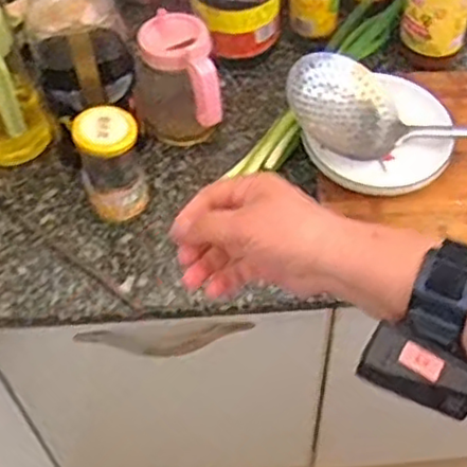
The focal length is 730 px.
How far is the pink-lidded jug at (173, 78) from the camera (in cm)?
79.7
